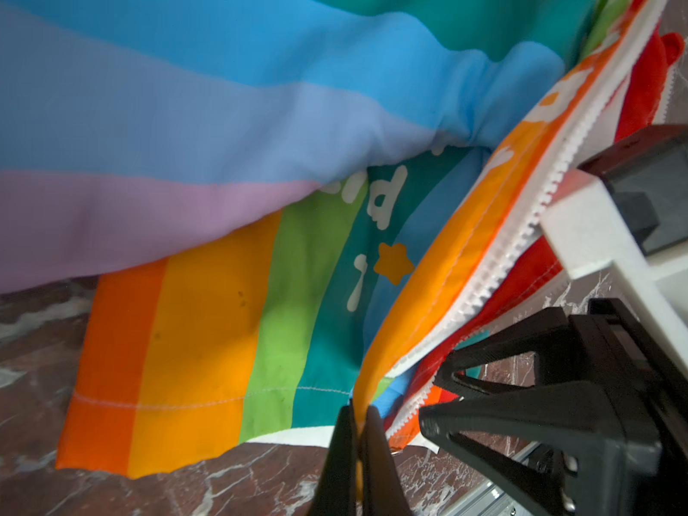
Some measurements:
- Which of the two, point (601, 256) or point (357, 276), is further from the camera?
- point (357, 276)
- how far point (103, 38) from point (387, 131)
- 8.5 centimeters
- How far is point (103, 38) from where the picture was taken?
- 8.2 centimeters
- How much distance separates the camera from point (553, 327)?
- 14.2 centimeters
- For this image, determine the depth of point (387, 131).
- 10.5 centimeters
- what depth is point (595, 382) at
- 10.8 centimeters
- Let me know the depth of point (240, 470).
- 15.1 centimeters
